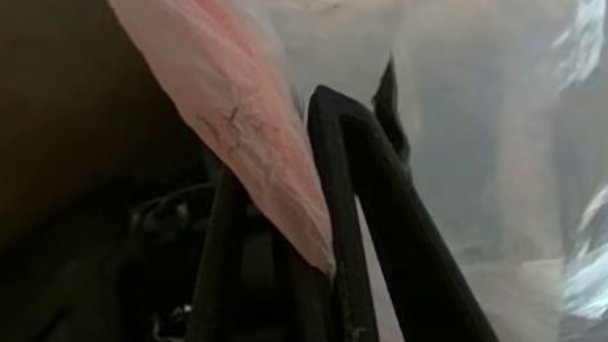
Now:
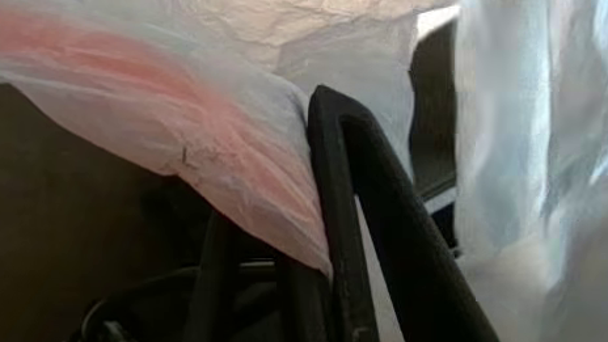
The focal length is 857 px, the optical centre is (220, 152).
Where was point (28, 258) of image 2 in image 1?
[54, 106]
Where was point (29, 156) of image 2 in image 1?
[84, 18]
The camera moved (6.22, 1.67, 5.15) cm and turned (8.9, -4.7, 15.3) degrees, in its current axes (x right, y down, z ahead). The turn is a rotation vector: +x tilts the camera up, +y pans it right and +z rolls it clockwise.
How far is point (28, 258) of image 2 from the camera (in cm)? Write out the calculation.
Same point in image 1: (54, 106)
Lens distortion: small
With the camera's turn undone = (54, 106) rotated by (-8.9, 4.7, -15.3) degrees = (136, 274)
Parallax in x = 136 - 28 = 108 px
Pixels from centre = 136 - 220 = -84 px
Depth = (focal length * move right - pixels from centre * move ahead) / parallax = (857 * 6.22 - (-84) * 5.15) / 108 = (5330.54 - (-432.6)) / 108 = 5763.14 / 108 = 53.4 cm
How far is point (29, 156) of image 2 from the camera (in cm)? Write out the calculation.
Same point in image 1: (84, 18)
Lens distortion: small
With the camera's turn undone = (84, 18) rotated by (-8.9, 4.7, -15.3) degrees = (143, 182)
Parallax in x = 143 - 29 = 114 px
Pixels from centre = 143 - 220 = -77 px
Depth = (focal length * move right - pixels from centre * move ahead) / parallax = (857 * 6.22 - (-77) * 5.15) / 114 = (5330.54 - (-396.55)) / 114 = 5727.09 / 114 = 50.2 cm
